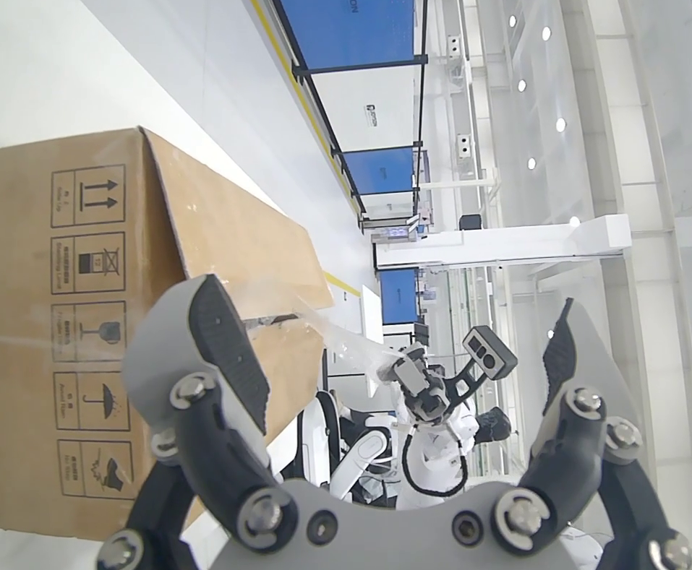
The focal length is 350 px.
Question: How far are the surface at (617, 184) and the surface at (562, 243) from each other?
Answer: 134cm.

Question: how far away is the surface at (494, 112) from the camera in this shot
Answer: 665cm.

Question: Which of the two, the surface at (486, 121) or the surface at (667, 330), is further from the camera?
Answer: The surface at (486, 121).

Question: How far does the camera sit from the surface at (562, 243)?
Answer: 593cm.

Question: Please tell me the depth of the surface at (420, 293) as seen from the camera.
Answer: 711cm.

